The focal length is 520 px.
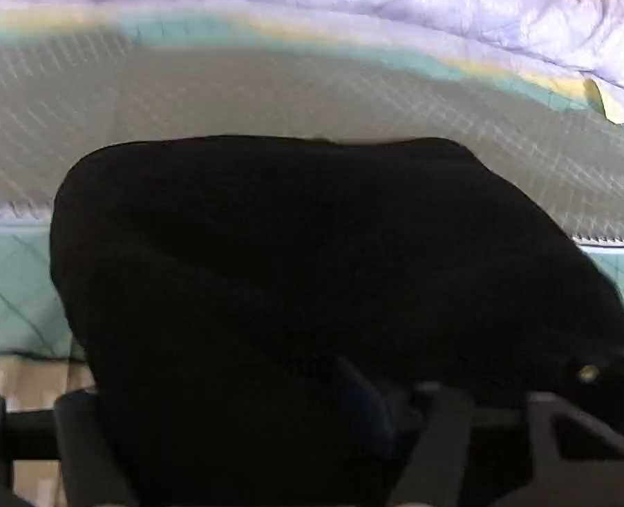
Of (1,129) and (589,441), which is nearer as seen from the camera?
(589,441)

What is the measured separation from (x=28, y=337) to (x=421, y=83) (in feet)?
1.27

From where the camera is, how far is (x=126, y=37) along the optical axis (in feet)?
1.25

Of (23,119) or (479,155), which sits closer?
(23,119)

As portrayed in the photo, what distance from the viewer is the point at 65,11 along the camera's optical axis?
0.44 m

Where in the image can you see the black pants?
(319, 240)

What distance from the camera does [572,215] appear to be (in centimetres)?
32.9

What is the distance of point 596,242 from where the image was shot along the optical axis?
311 millimetres

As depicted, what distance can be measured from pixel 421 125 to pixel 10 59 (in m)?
0.31

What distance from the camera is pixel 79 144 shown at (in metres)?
0.26

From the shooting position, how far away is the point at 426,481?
0.07 m

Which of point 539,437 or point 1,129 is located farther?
point 1,129

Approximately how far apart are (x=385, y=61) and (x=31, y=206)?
1.182ft

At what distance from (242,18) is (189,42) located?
0.12m

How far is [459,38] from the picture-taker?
2.119 feet

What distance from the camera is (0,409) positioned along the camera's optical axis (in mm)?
80

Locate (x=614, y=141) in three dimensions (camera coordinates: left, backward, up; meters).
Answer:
(-0.330, -0.479, 0.118)

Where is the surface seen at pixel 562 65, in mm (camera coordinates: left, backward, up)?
(-403, -710, 292)
